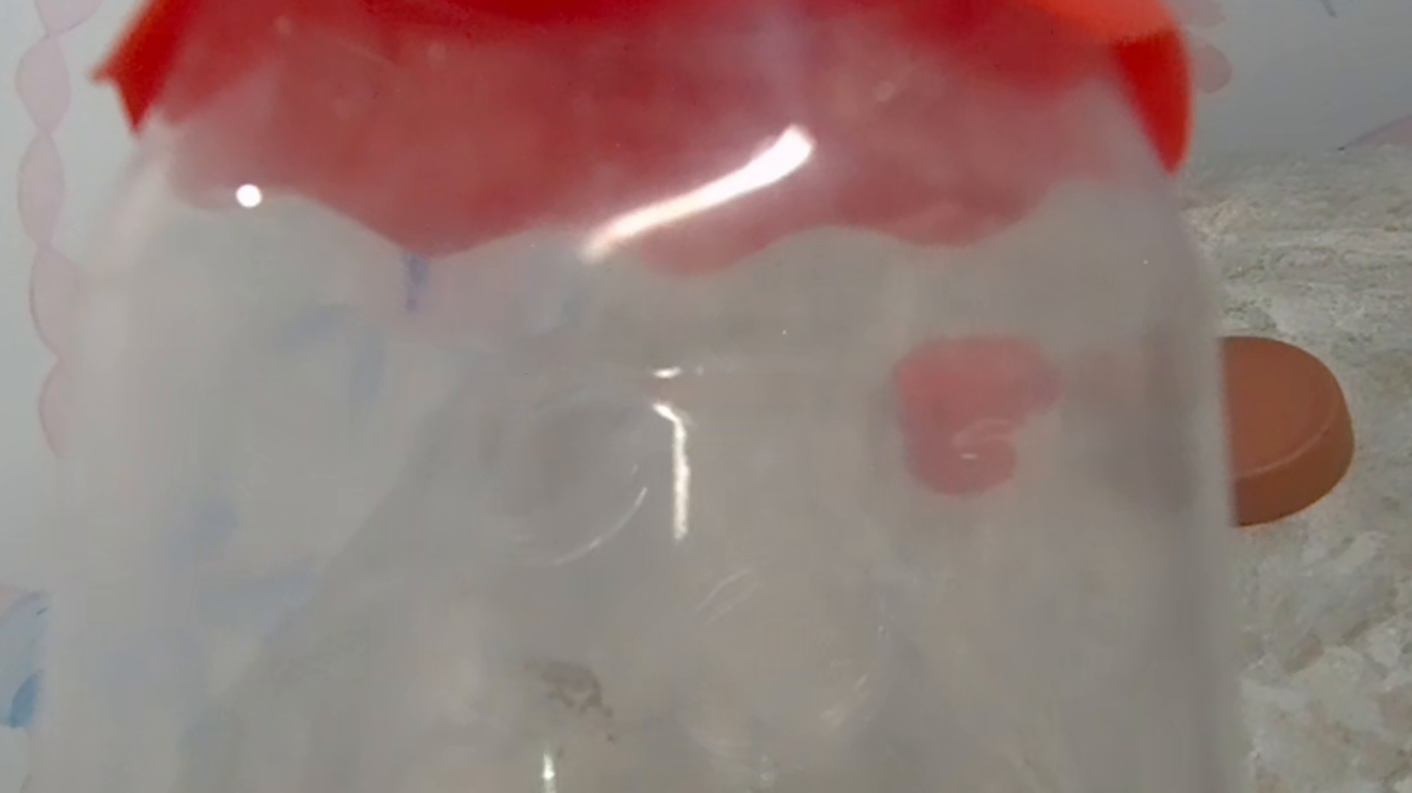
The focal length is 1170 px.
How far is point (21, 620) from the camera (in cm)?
57.5
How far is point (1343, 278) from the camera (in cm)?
49.9
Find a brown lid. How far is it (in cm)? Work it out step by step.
Pixel: (1286, 405)
Edges: (1282, 343), (1297, 511)
Size in pixels = √((1297 − 1282)² + (511 − 343)²) = 169 px
Real size ≈ 6.5 cm
Depth = focal length × real size / size in pixels = 1170 × 6.5 / 169 = 45.0 cm
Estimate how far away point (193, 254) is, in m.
0.068
